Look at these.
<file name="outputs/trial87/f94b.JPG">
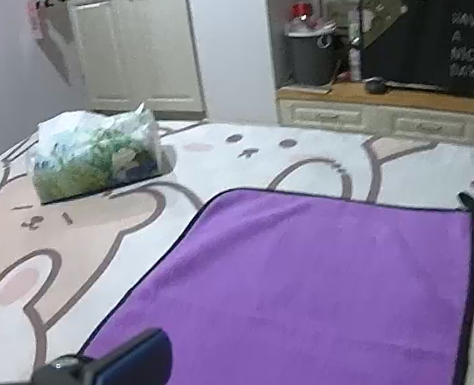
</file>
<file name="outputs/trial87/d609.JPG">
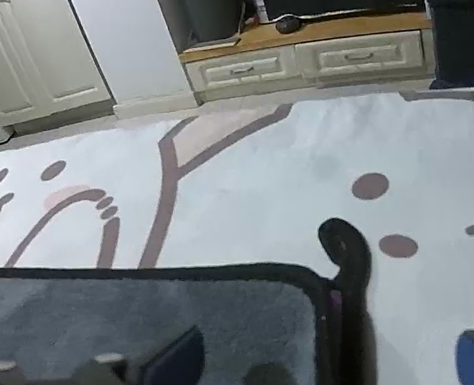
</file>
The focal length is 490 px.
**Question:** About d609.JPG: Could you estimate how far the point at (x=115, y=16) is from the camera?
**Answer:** 1.99 meters

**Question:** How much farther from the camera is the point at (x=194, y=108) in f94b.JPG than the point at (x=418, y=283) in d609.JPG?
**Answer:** 2.48 meters

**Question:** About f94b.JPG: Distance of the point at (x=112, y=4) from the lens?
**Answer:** 2.55 meters

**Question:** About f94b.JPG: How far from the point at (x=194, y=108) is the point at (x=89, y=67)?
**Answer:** 0.79 meters

